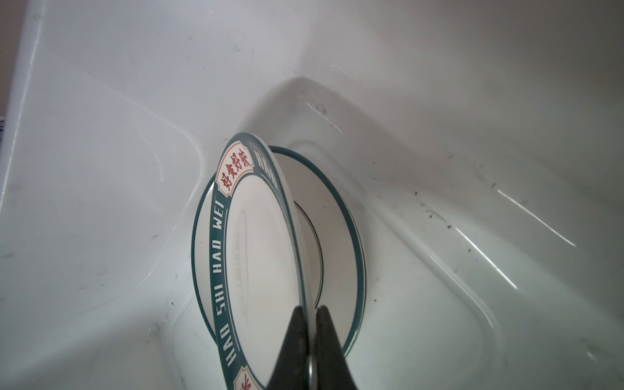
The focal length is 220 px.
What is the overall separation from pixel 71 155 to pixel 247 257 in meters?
0.129

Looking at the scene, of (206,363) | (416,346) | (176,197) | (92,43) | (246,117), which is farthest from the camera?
(206,363)

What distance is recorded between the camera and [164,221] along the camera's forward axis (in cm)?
21.7

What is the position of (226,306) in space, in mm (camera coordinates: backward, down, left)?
(-204, 100, 79)

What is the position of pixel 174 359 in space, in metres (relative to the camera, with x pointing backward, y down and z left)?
(-0.279, 0.200, 0.174)

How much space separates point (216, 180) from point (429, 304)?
0.617 ft

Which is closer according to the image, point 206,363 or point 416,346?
point 416,346

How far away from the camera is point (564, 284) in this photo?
0.357 feet

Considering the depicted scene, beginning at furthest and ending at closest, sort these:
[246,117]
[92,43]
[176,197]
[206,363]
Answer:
1. [206,363]
2. [176,197]
3. [246,117]
4. [92,43]

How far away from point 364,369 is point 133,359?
0.950 feet

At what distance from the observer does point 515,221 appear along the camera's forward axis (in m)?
0.118

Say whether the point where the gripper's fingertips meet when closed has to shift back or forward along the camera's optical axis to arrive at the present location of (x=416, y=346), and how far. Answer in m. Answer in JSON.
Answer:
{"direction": "forward", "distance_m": 0.046}

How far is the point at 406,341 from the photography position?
0.143 metres

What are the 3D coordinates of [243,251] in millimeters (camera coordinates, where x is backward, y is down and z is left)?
(-189, 49, 58)

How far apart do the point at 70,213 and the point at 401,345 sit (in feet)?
0.802

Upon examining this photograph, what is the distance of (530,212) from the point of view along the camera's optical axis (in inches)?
4.53

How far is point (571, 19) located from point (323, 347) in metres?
0.185

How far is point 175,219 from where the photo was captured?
224 mm

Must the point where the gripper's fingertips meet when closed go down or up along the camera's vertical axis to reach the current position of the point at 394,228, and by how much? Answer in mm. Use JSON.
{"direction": "up", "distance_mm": 27}

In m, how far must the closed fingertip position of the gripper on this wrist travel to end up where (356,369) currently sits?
0.102

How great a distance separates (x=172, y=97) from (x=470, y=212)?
0.656ft

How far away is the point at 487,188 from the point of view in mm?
124

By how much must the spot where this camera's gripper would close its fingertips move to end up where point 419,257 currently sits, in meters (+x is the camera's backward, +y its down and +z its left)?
(-0.045, -0.011, -0.070)

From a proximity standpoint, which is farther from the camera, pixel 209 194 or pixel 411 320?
pixel 209 194

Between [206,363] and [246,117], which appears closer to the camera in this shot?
[246,117]

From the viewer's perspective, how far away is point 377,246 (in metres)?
0.153

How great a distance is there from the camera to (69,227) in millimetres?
161
